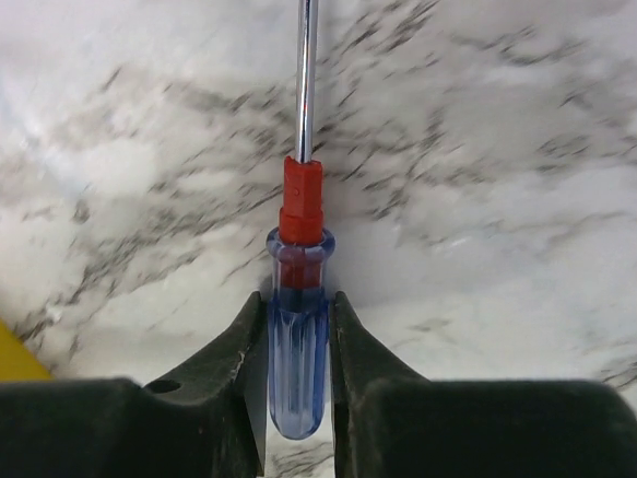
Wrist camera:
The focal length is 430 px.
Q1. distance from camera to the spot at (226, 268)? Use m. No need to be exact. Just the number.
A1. 0.15

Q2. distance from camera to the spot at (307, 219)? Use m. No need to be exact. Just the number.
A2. 0.12

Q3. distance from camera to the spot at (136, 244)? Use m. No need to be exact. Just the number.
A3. 0.14

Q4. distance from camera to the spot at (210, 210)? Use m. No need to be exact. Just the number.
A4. 0.14

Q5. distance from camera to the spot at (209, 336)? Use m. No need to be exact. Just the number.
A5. 0.16

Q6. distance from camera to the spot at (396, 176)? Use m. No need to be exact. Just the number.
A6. 0.13

